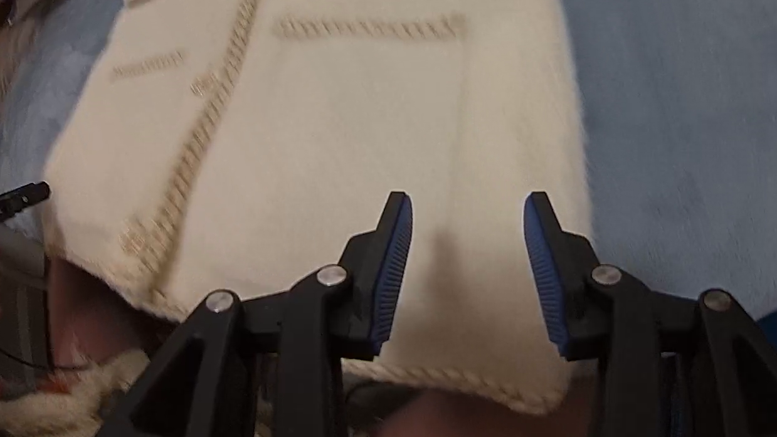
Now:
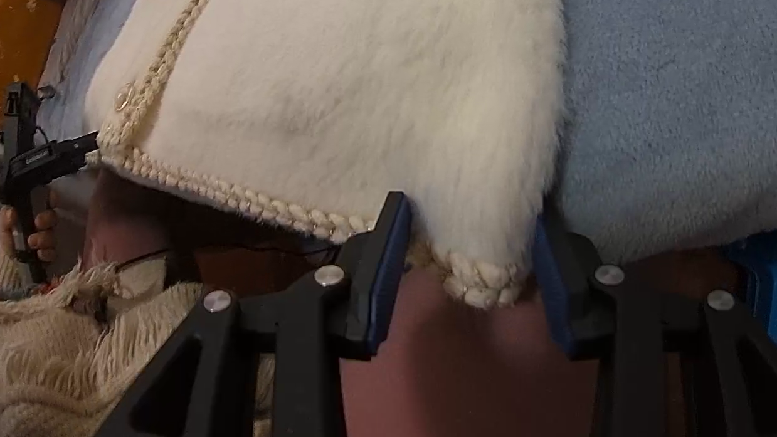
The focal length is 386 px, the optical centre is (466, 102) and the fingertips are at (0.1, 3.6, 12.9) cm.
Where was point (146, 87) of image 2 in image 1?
[159, 231]
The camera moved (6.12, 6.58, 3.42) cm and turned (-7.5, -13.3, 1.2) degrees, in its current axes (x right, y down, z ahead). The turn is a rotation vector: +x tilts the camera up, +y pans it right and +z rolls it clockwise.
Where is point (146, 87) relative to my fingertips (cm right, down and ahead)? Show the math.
In image 1: (159, 231)
Lens distortion: too large to triangulate
Depth ≈ 18.1 cm
Right of the camera ≈ -20.3 cm
Down from the camera ≈ -1.0 cm
Offset = (right, down, depth) - fingertips = (-20.3, -1.0, 18.1) - (0.1, 3.6, 12.9) = (-20.4, -4.6, 5.2) cm
Between the fingers? no
